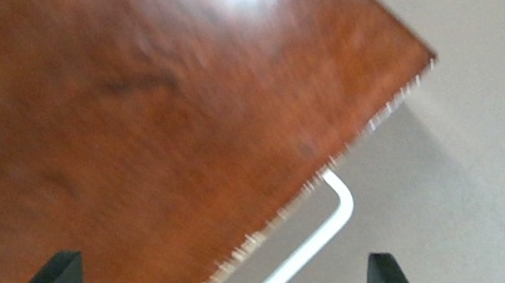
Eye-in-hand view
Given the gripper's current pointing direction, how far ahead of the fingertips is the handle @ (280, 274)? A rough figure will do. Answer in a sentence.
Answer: The fingertips would come level with the handle @ (280, 274) after a forward move of 12 inches.
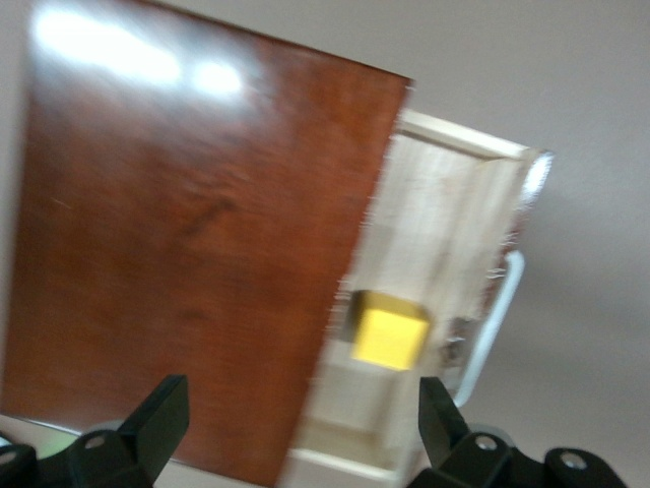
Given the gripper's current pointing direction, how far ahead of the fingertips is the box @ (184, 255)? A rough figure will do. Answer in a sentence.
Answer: The fingertips would come level with the box @ (184, 255) after a forward move of 5 inches.
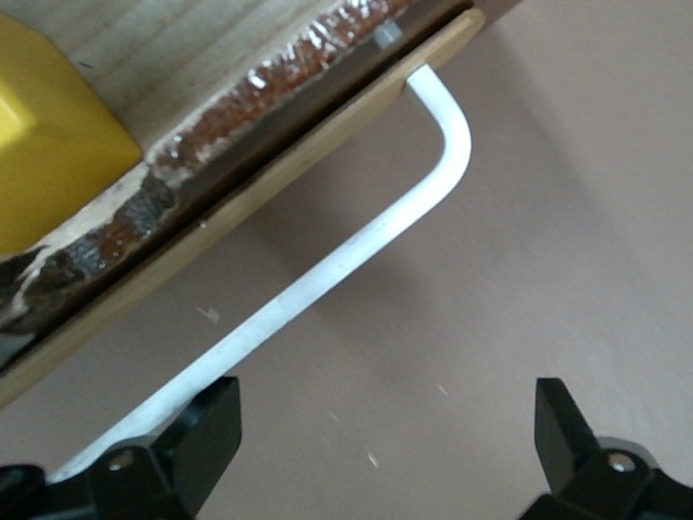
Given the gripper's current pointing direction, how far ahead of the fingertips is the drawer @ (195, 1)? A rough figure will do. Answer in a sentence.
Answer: The fingertips would come level with the drawer @ (195, 1) after a forward move of 2 inches.
